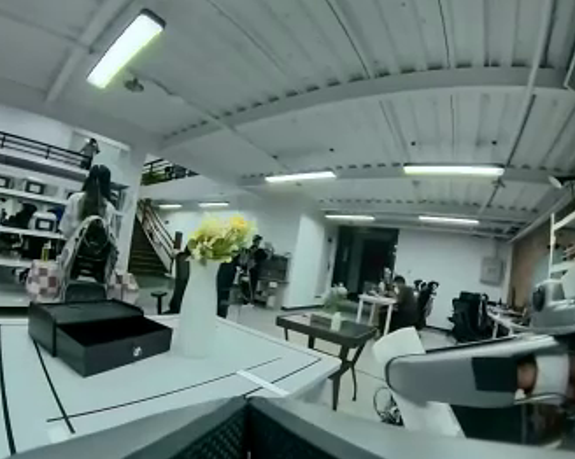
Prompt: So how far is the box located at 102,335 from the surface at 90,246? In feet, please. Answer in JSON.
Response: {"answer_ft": 4.2}

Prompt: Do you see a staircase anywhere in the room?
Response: Yes, there is a staircase in the background on the left.

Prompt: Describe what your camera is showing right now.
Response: It shows a large indoor workspace with a corrugated ceiling, a white table in front holding a vase of flowers and an open black box, and people and desks further back.

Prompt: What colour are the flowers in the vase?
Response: The flowers are mostly yellow.

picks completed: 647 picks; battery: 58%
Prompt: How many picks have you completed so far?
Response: 647 picks

